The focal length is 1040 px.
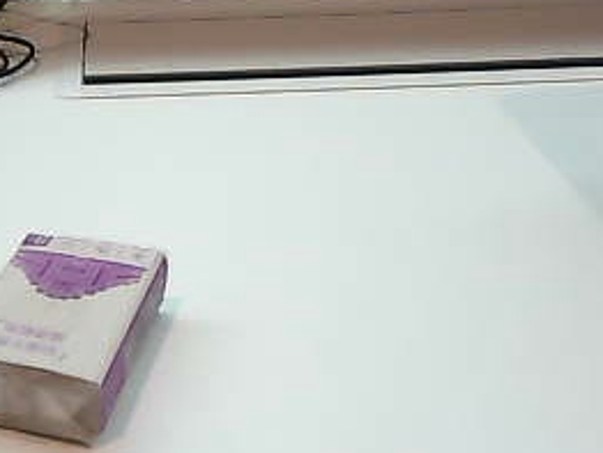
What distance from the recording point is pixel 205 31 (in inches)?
25.11

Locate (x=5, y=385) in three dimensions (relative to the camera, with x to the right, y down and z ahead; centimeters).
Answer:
(-9.3, 5.1, 32.3)

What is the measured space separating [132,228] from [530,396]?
0.571ft

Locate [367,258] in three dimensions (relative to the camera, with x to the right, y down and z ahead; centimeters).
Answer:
(2.6, 1.3, 42.9)

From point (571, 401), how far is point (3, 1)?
1.495 ft

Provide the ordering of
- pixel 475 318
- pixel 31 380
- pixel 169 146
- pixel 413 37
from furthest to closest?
1. pixel 413 37
2. pixel 169 146
3. pixel 475 318
4. pixel 31 380

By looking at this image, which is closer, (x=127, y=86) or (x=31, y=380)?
(x=31, y=380)

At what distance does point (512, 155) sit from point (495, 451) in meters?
0.205

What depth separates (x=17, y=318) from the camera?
0.336 meters

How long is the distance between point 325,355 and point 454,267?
0.079 metres

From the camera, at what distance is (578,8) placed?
0.686 m

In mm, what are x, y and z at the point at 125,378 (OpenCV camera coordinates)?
(-59, 51, 348)

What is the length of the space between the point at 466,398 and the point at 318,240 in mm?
106

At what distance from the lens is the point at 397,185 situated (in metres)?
0.484

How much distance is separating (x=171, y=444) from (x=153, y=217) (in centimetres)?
14.1

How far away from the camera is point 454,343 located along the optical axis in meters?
0.386

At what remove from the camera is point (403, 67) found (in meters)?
0.598

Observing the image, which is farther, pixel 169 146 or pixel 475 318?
pixel 169 146

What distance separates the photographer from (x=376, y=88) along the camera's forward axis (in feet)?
1.883

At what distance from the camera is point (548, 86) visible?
1.905 ft

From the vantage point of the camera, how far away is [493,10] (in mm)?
682

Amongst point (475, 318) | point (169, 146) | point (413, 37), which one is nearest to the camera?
point (475, 318)

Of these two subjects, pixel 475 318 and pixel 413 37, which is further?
pixel 413 37
